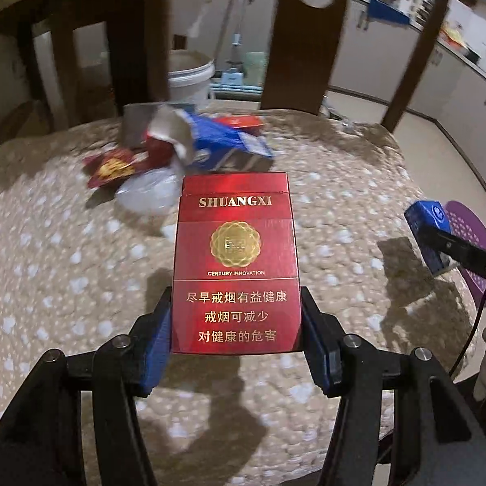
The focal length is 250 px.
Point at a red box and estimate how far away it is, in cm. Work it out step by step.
Pixel: (237, 302)
Edge pixels: (174, 263), (297, 263)
Apparent size = 297 - 174 = 123 px
True size ≈ 5.3 cm
Distance from the camera = focal length × true size / apparent size = 250 × 5.3 / 123 = 10.8 cm
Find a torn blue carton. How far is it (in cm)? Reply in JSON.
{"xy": [223, 150], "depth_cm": 22.8}
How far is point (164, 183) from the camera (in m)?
0.23
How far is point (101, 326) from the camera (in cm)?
16.6
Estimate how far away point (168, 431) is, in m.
0.13
